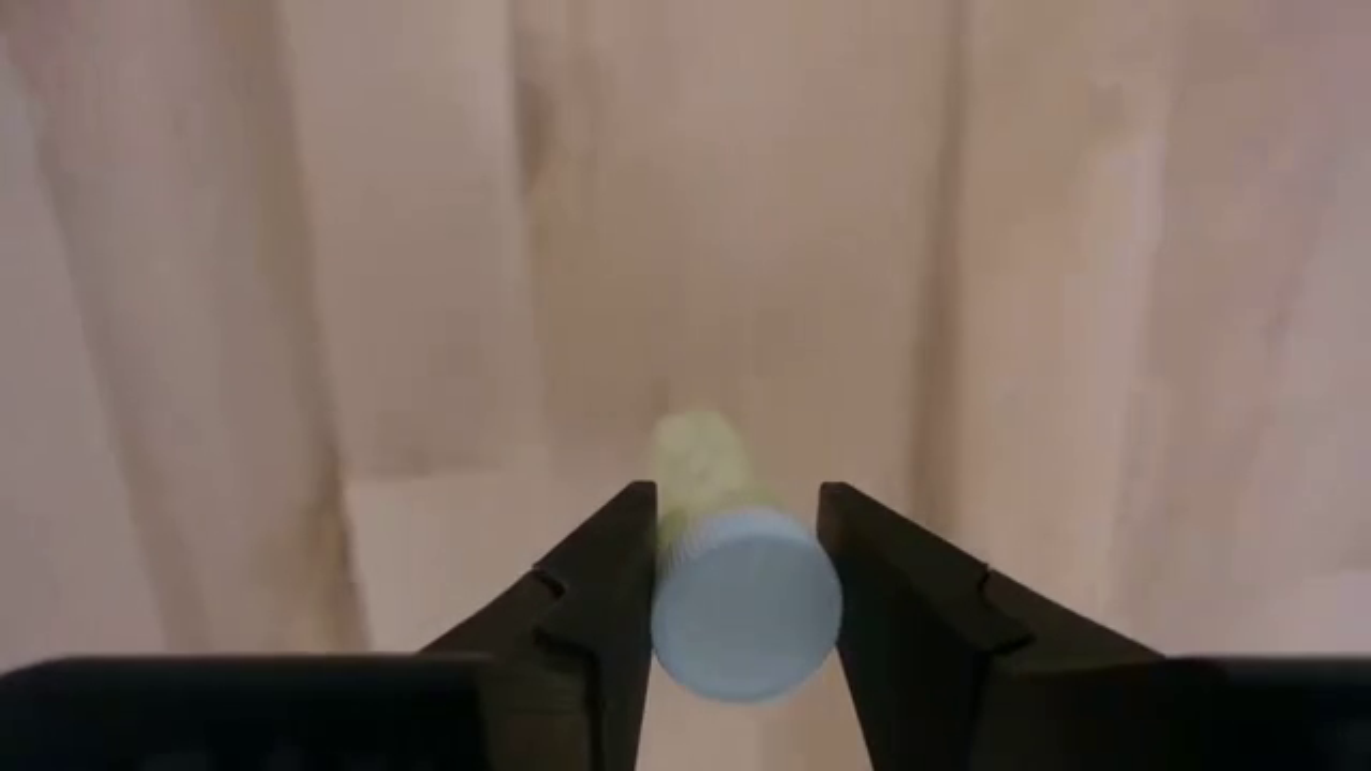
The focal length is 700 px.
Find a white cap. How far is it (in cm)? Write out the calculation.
Pixel: (750, 590)
Opposite edges: (746, 508), (746, 701)
Size in pixels = 701 - 508 = 193 px
Actual size ~ 2.4 cm
Distance = focal length * actual size / size in pixels = 700 * 2.4 / 193 = 8.7 cm
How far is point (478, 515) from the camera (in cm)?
14.6
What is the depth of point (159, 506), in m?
0.140
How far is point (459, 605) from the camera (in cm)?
15.0
